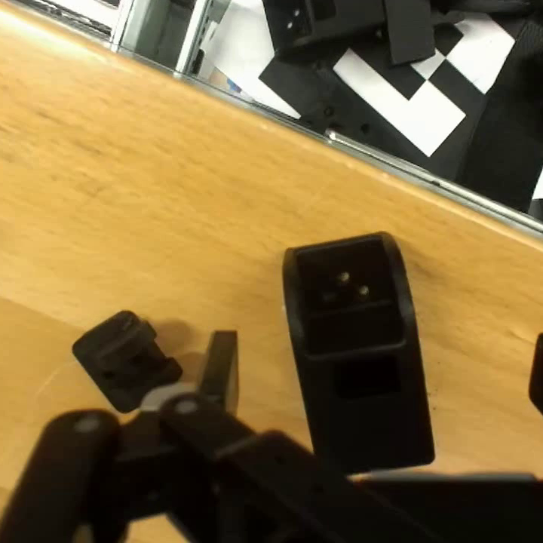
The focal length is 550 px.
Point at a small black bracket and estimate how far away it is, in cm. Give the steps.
Position in the image: (352, 325)
Edge pixels: (297, 365), (419, 345)
Span in pixels = √((419 - 297)² + (365 - 345)²) = 124 px
Actual span ≈ 4.4 cm
Depth = focal length · actual span / span in pixels = 550 · 4.4 / 124 = 19.5 cm
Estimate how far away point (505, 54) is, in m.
0.426
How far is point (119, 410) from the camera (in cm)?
24.1
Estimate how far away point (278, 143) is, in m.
0.221
